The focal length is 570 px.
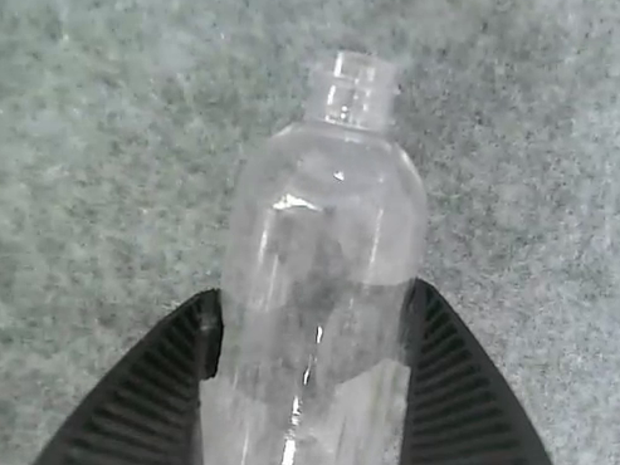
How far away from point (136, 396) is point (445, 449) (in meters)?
0.051

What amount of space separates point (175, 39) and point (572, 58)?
0.343 feet

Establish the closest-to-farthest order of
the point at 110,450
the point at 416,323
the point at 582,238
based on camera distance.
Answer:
the point at 110,450 → the point at 416,323 → the point at 582,238

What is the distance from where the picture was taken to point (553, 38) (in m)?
0.149

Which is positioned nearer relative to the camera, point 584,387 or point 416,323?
point 416,323

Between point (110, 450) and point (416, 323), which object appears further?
point (416, 323)

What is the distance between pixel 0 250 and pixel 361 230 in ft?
0.268

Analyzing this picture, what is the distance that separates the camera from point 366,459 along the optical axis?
150 mm

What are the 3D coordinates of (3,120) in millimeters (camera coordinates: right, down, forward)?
(-66, -24, 126)

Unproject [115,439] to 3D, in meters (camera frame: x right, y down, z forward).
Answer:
(-0.029, 0.031, 0.088)

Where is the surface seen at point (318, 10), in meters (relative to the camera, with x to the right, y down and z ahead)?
(0.002, -0.053, 0.134)

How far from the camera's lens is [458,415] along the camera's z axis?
93mm

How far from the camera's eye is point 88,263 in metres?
0.136

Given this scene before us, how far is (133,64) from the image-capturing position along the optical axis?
5.05 inches

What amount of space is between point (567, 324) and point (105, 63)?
5.72 inches

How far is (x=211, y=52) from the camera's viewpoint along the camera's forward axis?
0.131m

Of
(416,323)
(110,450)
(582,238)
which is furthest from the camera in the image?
(582,238)

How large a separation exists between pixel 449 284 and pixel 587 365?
2.21 inches

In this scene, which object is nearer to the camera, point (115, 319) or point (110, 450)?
point (110, 450)

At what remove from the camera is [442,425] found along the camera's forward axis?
0.092 metres

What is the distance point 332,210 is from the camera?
0.431ft

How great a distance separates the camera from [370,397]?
145mm

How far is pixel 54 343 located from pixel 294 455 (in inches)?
2.53
